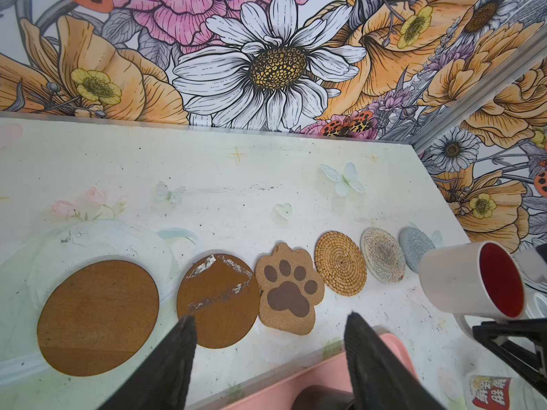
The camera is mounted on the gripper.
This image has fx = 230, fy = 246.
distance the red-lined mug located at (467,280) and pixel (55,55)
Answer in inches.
23.0 in.
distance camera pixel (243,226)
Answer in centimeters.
38.1 cm.
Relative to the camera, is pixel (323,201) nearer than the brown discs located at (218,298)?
No.
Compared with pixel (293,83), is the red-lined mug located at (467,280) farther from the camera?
No.
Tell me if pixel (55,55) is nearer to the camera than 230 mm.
No.
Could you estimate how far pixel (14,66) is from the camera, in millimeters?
298 mm.
